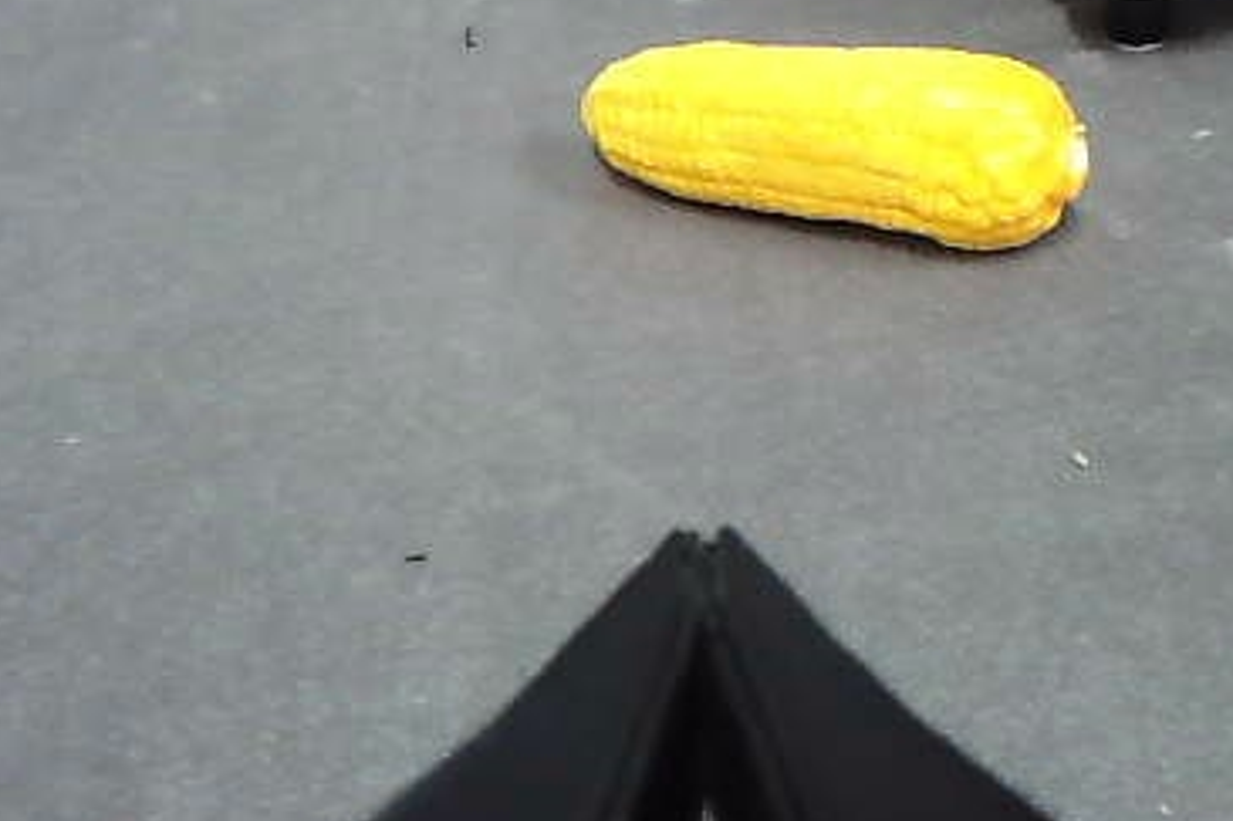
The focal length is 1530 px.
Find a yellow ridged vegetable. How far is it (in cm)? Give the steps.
Position in the image: (957, 150)
Edges: (824, 217), (845, 49)
Size in the image = √((845 - 824)² + (217 - 49)²) = 169 px
Real size ≈ 4.2 cm
Distance = focal length × real size / size in the image = 1530 × 4.2 / 169 = 38.0 cm
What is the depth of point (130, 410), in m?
0.359
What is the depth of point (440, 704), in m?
0.276
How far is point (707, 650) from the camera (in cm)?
10.8
